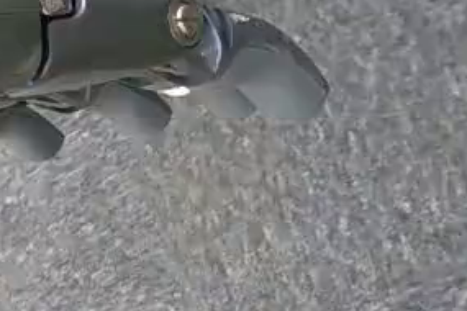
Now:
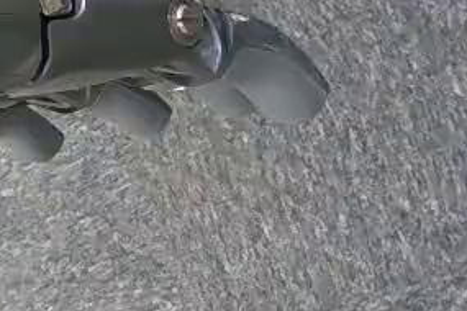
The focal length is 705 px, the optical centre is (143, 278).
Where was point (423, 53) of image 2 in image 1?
[421, 55]
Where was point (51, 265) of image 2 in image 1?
[54, 272]
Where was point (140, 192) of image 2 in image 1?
[141, 198]
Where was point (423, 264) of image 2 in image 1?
[424, 265]
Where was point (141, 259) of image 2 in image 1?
[143, 265]
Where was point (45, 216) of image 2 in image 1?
[47, 223]
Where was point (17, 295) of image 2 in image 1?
[20, 302]
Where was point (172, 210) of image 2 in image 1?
[174, 215]
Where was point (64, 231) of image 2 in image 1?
[67, 238]
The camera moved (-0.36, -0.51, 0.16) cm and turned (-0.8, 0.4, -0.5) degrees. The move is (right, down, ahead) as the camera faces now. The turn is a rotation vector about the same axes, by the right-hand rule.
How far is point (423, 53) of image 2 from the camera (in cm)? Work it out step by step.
In image 1: (421, 55)
Lens distortion: small
Corrected for the turn = (421, 55) rotated by (0.8, -0.4, 0.5) degrees = (419, 47)
Parallax in y = 47 - 53 = -6 px, too small to triangulate
Depth by eye ≈ 61.2 cm
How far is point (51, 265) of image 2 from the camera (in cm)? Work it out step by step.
In image 1: (54, 272)
Lens distortion: small
Corrected for the turn = (54, 272) rotated by (0.8, -0.4, 0.5) degrees = (49, 261)
Parallax in y = 261 - 265 = -4 px, too small to triangulate
Depth by eye ≈ 94.2 cm
